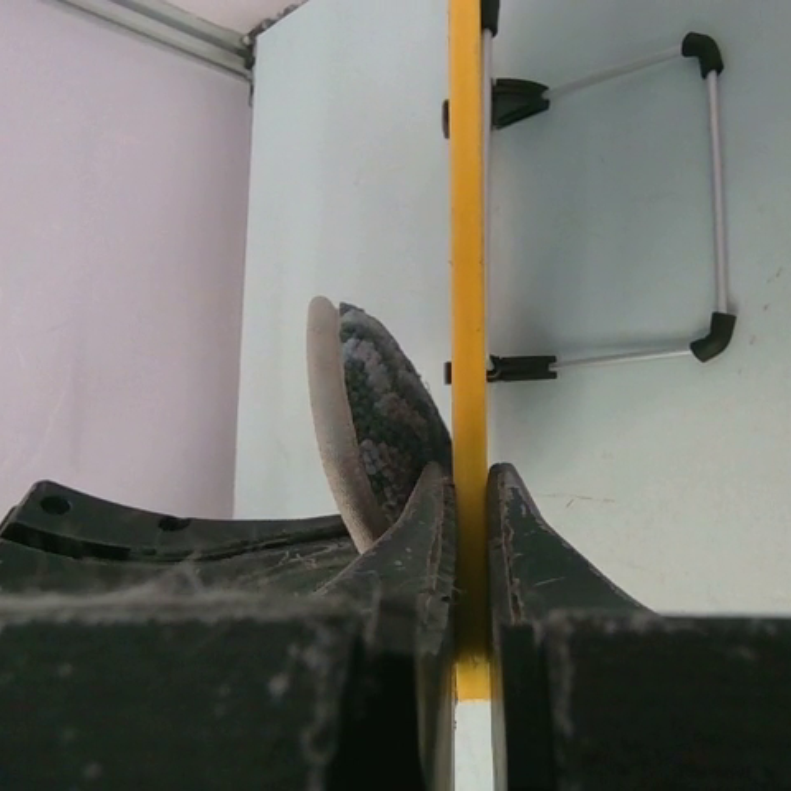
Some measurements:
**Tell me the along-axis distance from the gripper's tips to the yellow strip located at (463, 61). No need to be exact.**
It's 2 in.

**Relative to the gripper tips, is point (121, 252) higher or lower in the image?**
In the image, point (121, 252) appears higher than the gripper tips.

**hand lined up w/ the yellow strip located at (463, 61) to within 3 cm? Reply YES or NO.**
NO

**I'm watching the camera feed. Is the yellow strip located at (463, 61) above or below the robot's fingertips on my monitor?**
The yellow strip located at (463, 61) appears above the robot's fingertips in the camera image.

